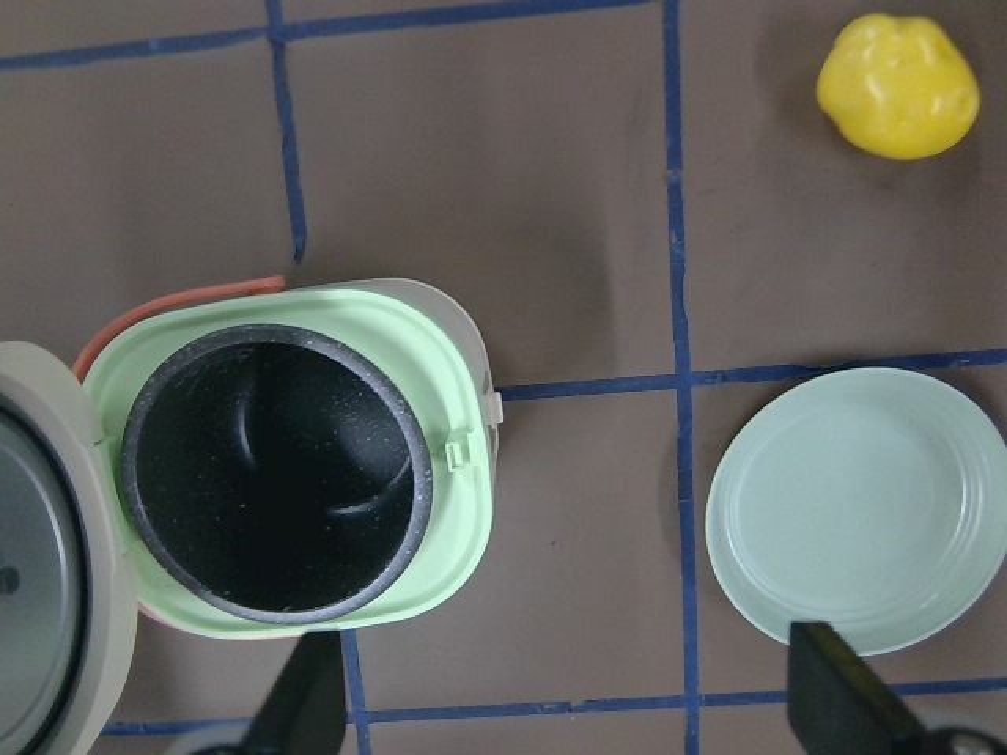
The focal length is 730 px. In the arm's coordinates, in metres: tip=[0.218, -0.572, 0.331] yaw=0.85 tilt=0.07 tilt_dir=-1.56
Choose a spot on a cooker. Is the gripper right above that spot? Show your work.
Cooker: at (457, 338)
Spot straight below the gripper: (552, 393)
Error right in the picture ≈ -0.046 m
Error up in the picture ≈ 0.050 m
Picture right, in the arm's axes = (cos(yaw), sin(yaw)) = (cos(0.85), sin(0.85)) = (0.660, 0.751)
Picture up, in the arm's axes = (-sin(yaw), cos(yaw)) = (-0.751, 0.660)
Move = error right × picture right + error up × picture up = -0.046 × (0.660, 0.751) + 0.050 × (-0.751, 0.660) = (-0.068, -0.002) m
Goal = tip + move = (0.218, -0.572) + (-0.068, -0.002) = (0.150, -0.574) m
Length of the move = √((-0.068)² + (-0.002)²) = 0.068 m
Lined up (within 0.02 m)? 0.068 ≥ 0.02, so no
